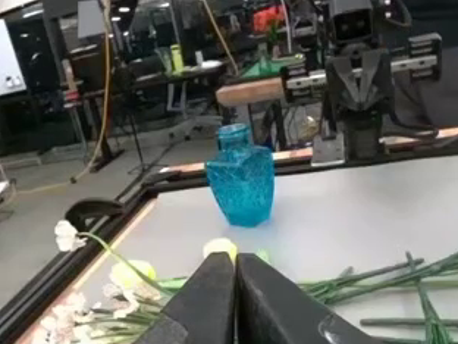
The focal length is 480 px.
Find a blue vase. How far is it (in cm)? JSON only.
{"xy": [240, 169], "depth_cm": 59.7}
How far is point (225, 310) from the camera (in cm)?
7.6
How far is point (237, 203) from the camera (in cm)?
61.5
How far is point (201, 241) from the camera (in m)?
0.60
